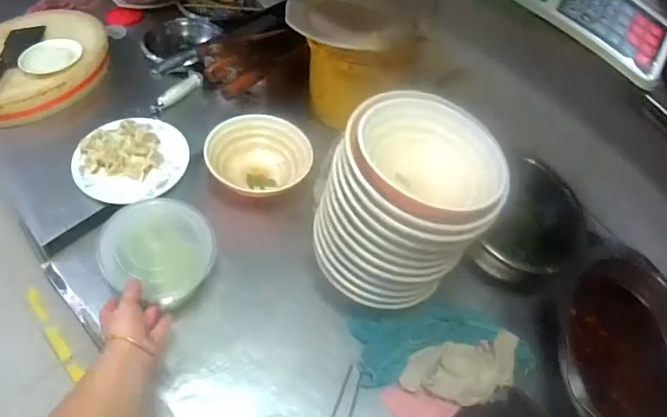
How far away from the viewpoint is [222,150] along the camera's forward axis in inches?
33.62

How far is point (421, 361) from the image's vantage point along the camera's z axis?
0.70 metres

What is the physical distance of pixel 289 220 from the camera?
0.85 meters

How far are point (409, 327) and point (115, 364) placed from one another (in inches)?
18.09

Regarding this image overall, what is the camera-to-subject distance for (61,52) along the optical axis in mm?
908

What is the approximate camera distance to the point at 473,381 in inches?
26.65

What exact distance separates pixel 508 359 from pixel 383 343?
0.695 ft

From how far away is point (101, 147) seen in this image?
825mm

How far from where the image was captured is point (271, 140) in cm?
87.4

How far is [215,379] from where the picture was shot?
65.6 centimetres

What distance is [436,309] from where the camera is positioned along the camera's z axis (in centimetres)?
79.0

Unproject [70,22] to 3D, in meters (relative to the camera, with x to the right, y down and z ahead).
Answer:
(-0.595, -0.460, 0.986)

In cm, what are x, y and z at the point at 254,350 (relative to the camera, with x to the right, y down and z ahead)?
(-11.1, 20.9, 69.5)

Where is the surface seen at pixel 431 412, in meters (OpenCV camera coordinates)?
(0.160, 0.297, 0.685)
